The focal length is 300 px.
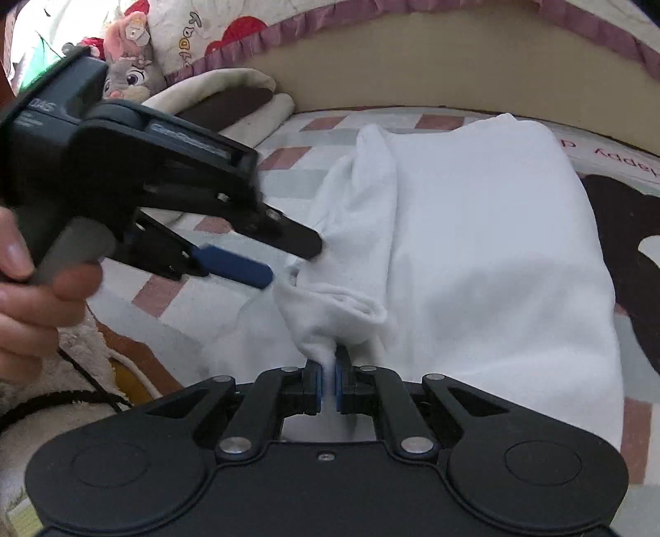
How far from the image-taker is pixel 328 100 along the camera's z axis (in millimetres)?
518

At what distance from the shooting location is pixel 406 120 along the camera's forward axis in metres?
0.42

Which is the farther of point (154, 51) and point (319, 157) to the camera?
point (154, 51)

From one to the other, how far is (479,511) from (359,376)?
6.5 cm

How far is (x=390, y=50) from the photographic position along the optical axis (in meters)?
0.38

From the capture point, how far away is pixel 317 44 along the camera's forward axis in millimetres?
423

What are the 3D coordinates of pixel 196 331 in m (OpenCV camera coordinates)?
(-0.121, 0.038, 0.263)

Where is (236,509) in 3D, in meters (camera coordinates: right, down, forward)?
(-0.015, 0.036, 0.040)

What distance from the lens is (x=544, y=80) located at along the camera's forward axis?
0.29m

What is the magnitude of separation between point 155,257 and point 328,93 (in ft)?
1.61

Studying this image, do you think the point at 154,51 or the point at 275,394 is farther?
the point at 154,51

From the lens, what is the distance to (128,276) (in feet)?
1.18

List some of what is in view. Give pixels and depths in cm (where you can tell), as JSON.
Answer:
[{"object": "black cable", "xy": [62, 401]}, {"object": "cream cushion", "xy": [206, 84], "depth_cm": 38.8}]

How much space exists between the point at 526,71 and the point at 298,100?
0.43 m

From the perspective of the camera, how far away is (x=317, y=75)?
480 millimetres

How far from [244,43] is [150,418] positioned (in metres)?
0.68

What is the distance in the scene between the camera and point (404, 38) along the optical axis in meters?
0.35

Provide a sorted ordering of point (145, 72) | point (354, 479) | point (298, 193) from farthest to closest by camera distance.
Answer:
point (145, 72), point (298, 193), point (354, 479)
